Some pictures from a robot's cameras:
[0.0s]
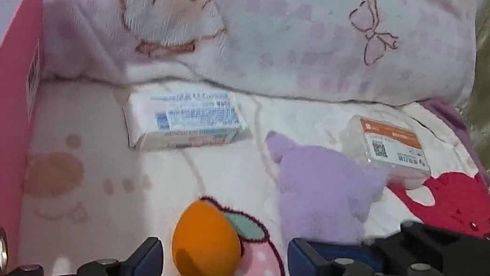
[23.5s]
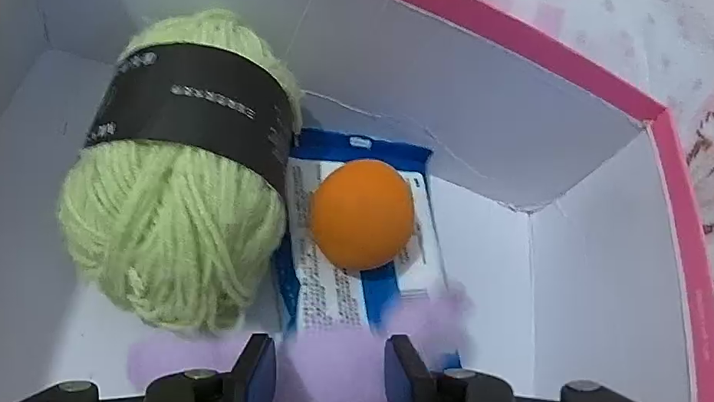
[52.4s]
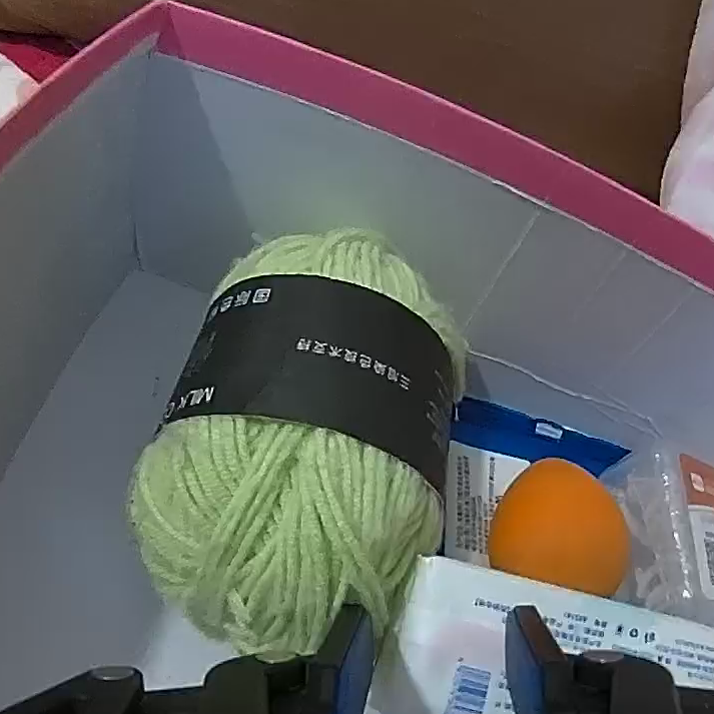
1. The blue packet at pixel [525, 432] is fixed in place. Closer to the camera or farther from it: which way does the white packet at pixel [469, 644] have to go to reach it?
farther
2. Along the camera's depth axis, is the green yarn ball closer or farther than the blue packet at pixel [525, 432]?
closer
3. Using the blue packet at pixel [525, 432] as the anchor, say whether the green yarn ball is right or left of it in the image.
left
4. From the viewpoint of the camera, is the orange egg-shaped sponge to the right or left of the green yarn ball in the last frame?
right
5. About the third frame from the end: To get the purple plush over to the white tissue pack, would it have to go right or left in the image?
left
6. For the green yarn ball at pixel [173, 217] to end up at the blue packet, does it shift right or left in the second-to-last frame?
right
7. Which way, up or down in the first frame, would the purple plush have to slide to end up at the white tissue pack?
up
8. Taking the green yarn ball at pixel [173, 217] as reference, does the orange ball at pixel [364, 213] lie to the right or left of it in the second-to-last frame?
right
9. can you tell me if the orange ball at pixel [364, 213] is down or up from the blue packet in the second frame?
up
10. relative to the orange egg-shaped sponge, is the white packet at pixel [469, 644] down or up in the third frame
down
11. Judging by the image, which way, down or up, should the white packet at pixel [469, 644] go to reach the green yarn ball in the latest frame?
up
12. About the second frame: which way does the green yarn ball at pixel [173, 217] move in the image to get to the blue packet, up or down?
down
